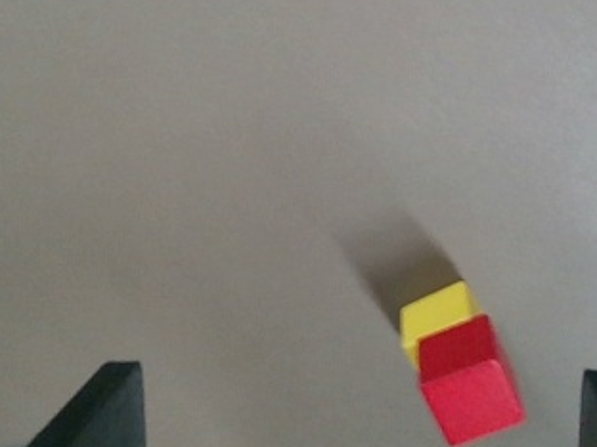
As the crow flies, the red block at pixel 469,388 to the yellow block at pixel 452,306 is three inches.
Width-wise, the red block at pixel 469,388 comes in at two inches.
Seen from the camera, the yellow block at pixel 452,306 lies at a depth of twenty inches.
